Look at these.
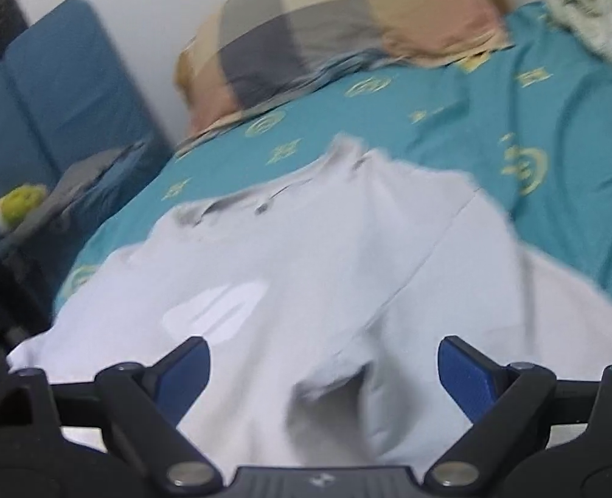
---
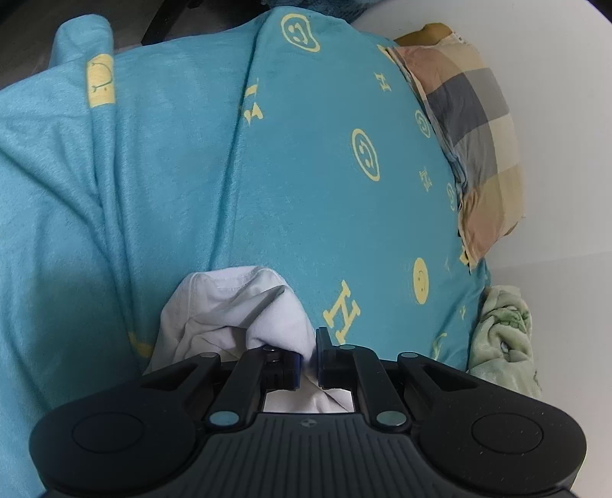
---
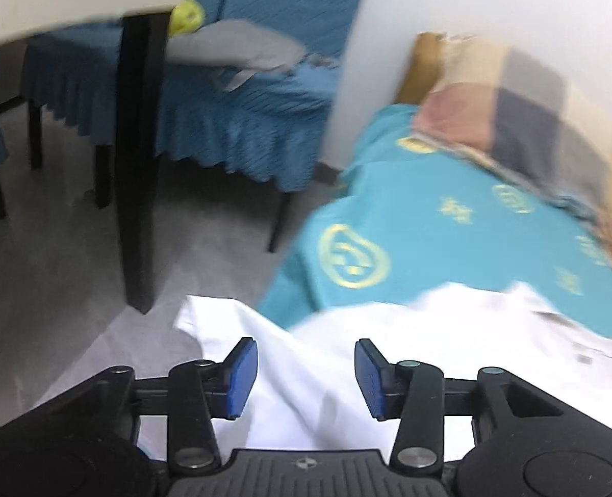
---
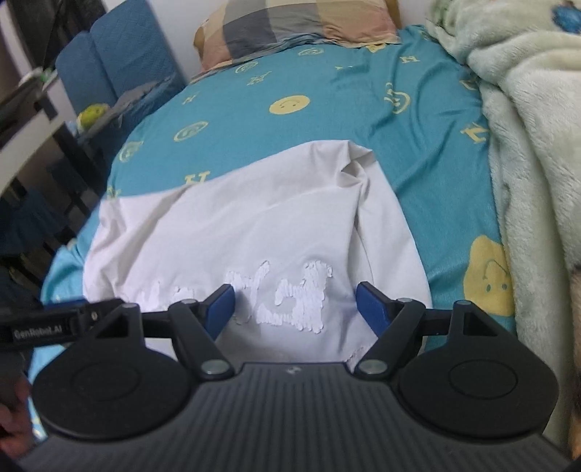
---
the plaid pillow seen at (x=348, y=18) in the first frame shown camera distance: 81.8 cm
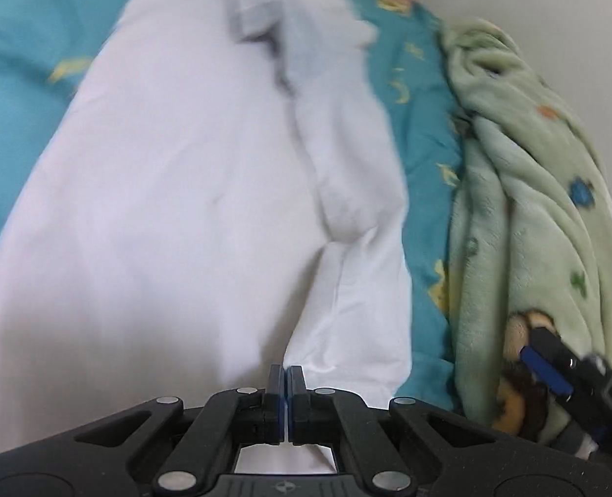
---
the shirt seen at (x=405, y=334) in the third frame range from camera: 28.5 cm
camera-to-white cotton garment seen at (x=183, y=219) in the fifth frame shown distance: 19.2 cm
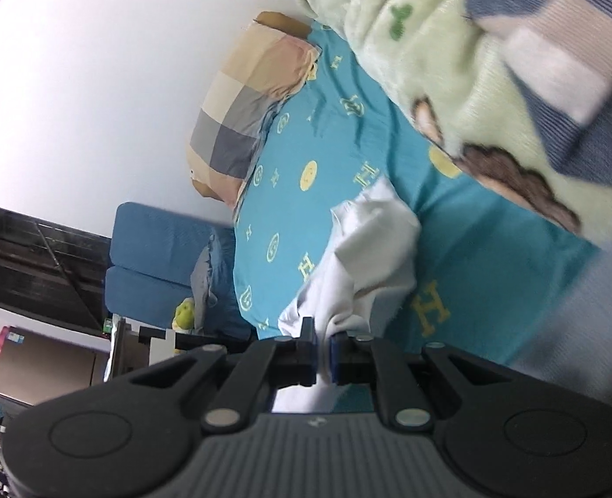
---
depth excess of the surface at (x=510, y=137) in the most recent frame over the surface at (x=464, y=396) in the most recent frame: 10.1 cm
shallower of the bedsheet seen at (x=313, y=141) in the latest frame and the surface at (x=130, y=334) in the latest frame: the bedsheet seen at (x=313, y=141) in the latest frame
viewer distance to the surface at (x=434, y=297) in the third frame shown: 32.3 cm
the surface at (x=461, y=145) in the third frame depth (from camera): 66.0 cm
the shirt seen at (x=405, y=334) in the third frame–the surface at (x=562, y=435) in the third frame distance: 23.2 cm
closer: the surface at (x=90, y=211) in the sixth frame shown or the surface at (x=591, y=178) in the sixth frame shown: the surface at (x=591, y=178) in the sixth frame shown
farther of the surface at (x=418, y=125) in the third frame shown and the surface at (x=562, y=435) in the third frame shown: the surface at (x=418, y=125) in the third frame shown
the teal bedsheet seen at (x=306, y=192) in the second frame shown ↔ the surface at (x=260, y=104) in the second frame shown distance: 9.1 cm
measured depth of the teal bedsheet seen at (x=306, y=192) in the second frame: 24.8 cm
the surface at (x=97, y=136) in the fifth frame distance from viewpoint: 16.7 cm
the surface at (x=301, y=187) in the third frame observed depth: 81.4 cm
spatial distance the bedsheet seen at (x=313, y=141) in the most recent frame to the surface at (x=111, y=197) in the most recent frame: 118.6 cm
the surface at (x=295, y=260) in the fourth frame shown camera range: 15.1 cm
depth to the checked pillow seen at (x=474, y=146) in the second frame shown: 67.2 cm
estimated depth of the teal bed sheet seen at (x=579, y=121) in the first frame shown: 38.6 cm
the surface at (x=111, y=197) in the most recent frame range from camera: 138.9 cm
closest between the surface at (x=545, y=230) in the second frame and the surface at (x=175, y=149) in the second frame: the surface at (x=175, y=149) in the second frame
